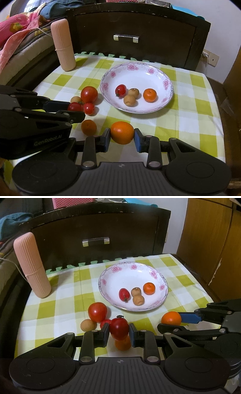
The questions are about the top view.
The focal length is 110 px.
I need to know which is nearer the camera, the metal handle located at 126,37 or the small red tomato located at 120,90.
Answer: small red tomato
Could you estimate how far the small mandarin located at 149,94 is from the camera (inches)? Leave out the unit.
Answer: 9.9
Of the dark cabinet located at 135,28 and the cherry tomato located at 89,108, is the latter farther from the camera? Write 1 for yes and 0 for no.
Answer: 0
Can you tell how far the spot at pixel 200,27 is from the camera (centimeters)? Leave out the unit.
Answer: 22.2
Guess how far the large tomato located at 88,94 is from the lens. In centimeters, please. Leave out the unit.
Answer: 25.0
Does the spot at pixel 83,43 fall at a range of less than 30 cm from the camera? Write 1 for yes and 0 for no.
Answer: 0
